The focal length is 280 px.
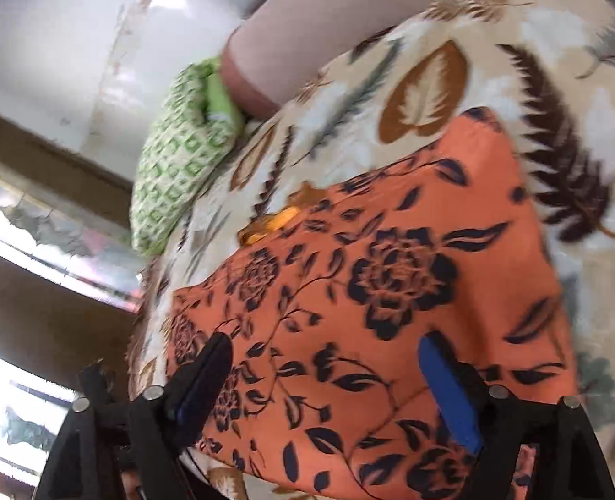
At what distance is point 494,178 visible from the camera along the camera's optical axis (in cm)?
13.2

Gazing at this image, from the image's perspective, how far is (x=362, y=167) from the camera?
0.834 feet

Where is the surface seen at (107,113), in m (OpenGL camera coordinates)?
(-0.852, 0.575, -0.860)

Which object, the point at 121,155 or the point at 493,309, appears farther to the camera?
the point at 121,155

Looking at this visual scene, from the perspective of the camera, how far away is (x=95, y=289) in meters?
0.916

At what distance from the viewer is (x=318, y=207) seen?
25.4 cm

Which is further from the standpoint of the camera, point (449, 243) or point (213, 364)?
point (449, 243)

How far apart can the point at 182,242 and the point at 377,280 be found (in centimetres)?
58.3

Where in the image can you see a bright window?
(20,254)

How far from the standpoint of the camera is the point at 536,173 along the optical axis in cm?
12.3

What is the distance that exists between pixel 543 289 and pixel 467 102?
16.9 cm

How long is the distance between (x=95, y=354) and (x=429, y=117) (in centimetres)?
123.7

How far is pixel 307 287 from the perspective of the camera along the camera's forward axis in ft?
0.682

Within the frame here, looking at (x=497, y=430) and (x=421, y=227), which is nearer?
(x=497, y=430)

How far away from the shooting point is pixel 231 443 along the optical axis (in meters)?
0.198

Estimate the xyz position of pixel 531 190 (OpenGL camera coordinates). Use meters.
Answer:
(0.130, 0.036, -0.123)

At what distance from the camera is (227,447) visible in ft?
0.659

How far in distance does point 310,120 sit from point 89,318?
1090mm
